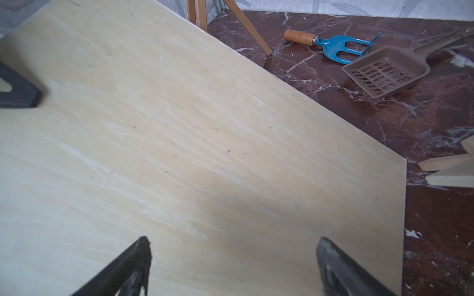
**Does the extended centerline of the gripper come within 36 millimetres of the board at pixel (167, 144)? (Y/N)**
N

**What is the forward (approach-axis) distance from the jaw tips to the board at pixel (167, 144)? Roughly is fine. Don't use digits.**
seventy-five millimetres

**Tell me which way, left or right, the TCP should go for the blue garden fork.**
right

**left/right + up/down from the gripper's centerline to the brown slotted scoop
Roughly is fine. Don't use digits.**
right: two hundred ninety-two millimetres; up: seventy-six millimetres

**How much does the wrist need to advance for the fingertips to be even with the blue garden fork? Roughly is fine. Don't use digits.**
three hundred sixty-six millimetres

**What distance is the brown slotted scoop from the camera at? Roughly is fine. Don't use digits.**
three hundred three millimetres

